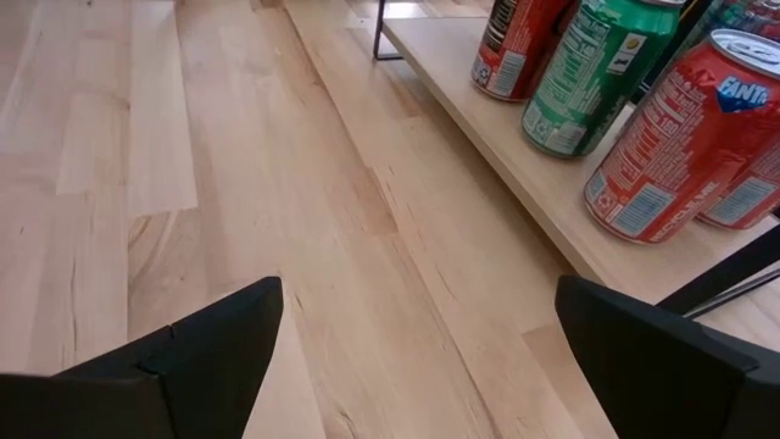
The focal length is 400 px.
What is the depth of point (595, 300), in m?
0.089
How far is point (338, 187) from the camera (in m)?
0.327
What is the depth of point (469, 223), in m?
0.323
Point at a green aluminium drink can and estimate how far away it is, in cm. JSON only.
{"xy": [618, 34], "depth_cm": 24.3}
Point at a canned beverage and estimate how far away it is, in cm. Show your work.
Pixel: (705, 126)
Edges: (650, 94), (732, 177)
Apparent span = sqrt((732 - 650)^2 + (177 - 94)^2) = 117 px
Real span: about 6.4 cm
Distance = focal length * real span / apparent span = 400 * 6.4 / 117 = 21.9 cm
